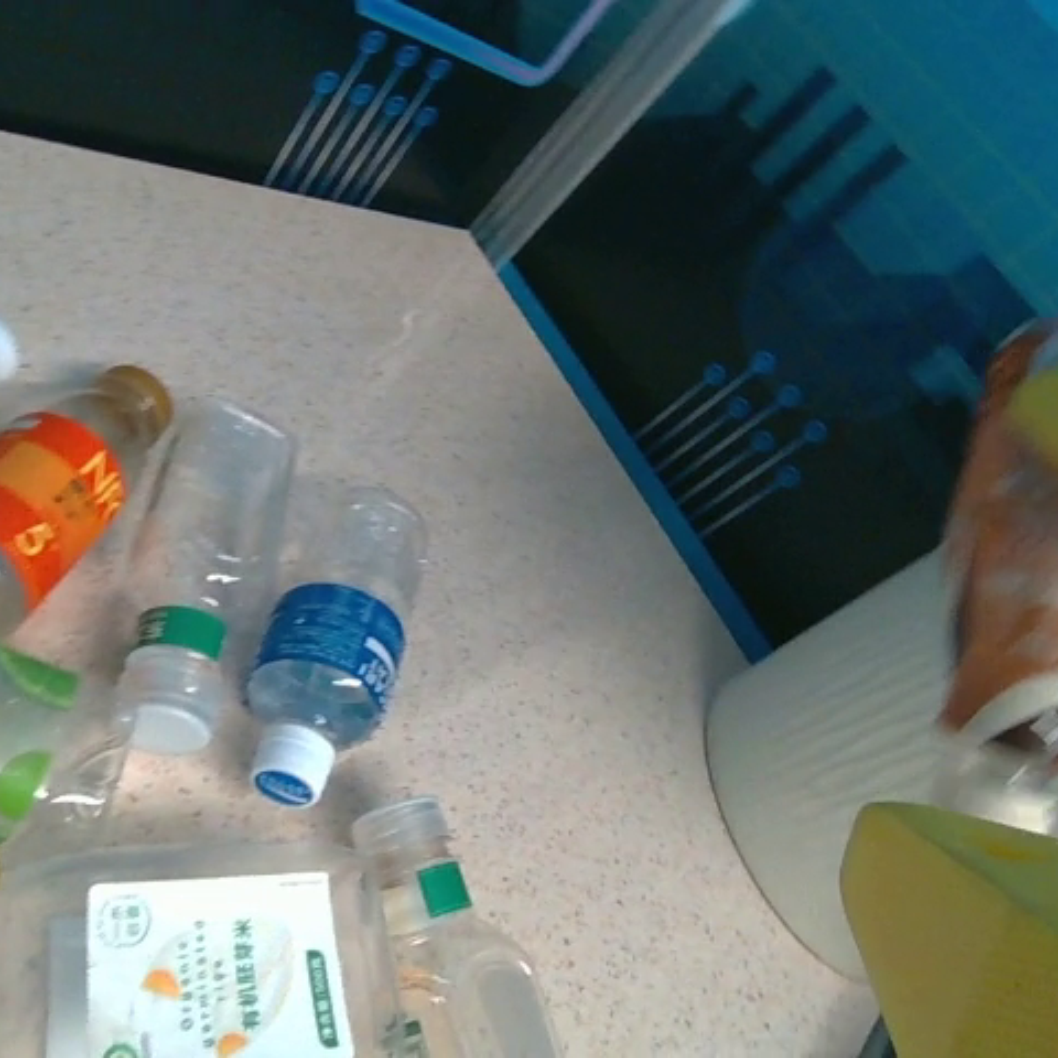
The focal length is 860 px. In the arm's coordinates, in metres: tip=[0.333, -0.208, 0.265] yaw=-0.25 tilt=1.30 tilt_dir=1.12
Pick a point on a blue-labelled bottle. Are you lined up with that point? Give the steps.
Blue-labelled bottle: pixel (333, 653)
Where the gripper would land if lowered straight down: left of the image
Offset right in the image ≈ 0.091 m
Offset up in the image ≈ 0.171 m
Image right, in the arm's axes = (cos(yaw), sin(yaw)) = (cos(-0.25), sin(-0.25)) = (0.969, -0.247)
Image up, in the arm's axes = (-sin(yaw), cos(yaw)) = (0.247, 0.969)
Move = offset right · image right + offset up · image up = 0.091 · (0.969, -0.247) + 0.171 · (0.247, 0.969) = (0.130, 0.143) m
Goal = tip + move = (0.333, -0.208) + (0.130, 0.143) = (0.463, -0.065) m
Distance to move = √(0.130² + 0.143²) = 0.193 m
Lined up (within 0.02 m)? 0.193 ≥ 0.02, so no
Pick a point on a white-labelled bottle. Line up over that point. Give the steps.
White-labelled bottle: pixel (201, 962)
Where the gripper would land if lowered straight down: left of the image
Offset right in the image ≈ 0.060 m
Offset up in the image ≈ 0.046 m
Image right, in the arm's axes = (cos(yaw), sin(yaw)) = (cos(-0.25), sin(-0.25)) = (0.969, -0.247)
Image up, in the arm's axes = (-sin(yaw), cos(yaw)) = (0.247, 0.969)
Move = offset right · image right + offset up · image up = 0.060 · (0.969, -0.247) + 0.046 · (0.247, 0.969) = (0.070, 0.030) m
Goal = tip + move = (0.333, -0.208) + (0.070, 0.030) = (0.403, -0.178) m
Distance to move = √(0.070² + 0.030²) = 0.076 m
Lined up to begin with (within 0.02 m)? 0.076 ≥ 0.02, so no
